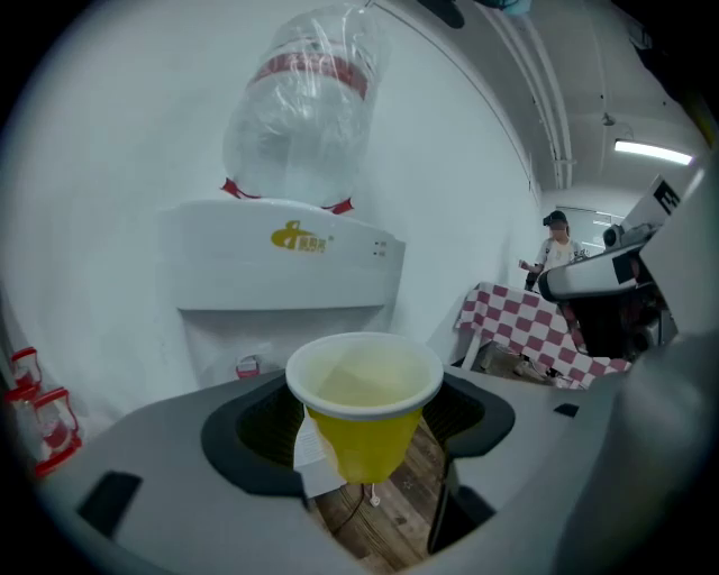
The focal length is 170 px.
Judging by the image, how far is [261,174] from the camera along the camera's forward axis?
7.29 inches

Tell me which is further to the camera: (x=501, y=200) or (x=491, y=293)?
(x=501, y=200)

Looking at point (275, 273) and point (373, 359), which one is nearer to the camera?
point (373, 359)

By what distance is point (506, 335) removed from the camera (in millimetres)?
725

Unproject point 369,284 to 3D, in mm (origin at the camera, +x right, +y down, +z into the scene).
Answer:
(10, -3, 206)

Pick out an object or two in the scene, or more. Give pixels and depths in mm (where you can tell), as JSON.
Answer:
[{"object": "white water dispenser", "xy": [281, 264]}, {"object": "cup", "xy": [363, 393]}, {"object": "person", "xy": [556, 243]}, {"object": "small red tap", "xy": [247, 367], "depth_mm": 138}]

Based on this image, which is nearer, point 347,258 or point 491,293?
point 347,258

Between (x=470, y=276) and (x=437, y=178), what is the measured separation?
59.3 centimetres

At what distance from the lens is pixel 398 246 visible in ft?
0.712

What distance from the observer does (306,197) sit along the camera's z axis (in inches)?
8.88

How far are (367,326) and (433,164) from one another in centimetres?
67.3

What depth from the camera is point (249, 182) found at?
18.9cm

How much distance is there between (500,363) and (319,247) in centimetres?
189.4

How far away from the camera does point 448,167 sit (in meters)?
0.595

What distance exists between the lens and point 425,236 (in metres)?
0.614

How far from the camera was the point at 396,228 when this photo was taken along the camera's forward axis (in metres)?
0.536

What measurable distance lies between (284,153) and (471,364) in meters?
1.312

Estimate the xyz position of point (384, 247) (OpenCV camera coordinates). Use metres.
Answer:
(0.030, -0.049, 0.205)
